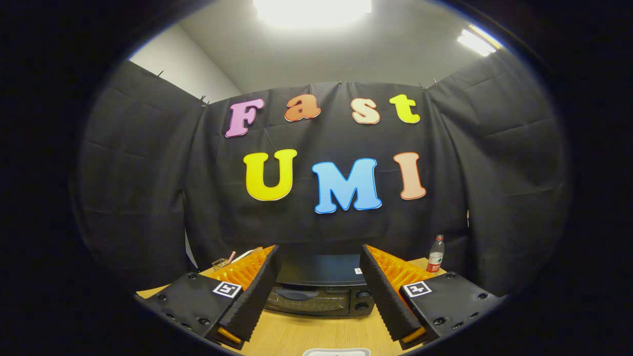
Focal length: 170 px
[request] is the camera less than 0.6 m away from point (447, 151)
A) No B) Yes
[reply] A) No
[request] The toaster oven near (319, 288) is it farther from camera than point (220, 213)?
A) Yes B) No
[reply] B) No
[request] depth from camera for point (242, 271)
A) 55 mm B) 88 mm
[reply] B) 88 mm
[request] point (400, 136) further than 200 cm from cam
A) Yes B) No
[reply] B) No
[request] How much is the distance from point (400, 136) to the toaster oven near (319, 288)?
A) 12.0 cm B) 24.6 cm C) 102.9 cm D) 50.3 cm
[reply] C) 102.9 cm
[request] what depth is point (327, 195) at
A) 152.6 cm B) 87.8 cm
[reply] B) 87.8 cm
